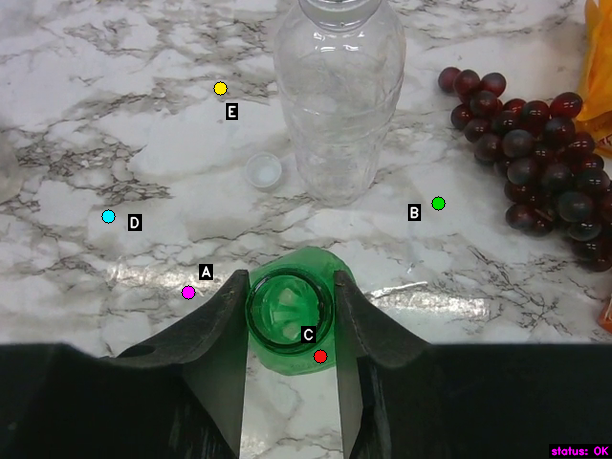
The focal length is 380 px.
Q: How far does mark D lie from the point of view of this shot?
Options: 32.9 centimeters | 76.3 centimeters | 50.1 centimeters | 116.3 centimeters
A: 32.9 centimeters
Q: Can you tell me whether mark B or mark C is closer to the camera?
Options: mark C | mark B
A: mark C
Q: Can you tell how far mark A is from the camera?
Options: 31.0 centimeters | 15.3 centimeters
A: 31.0 centimeters
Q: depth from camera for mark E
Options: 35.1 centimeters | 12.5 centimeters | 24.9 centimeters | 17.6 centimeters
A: 35.1 centimeters
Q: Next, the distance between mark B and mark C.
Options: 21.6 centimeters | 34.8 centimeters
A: 21.6 centimeters
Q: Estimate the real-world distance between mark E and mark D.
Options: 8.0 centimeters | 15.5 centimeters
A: 15.5 centimeters
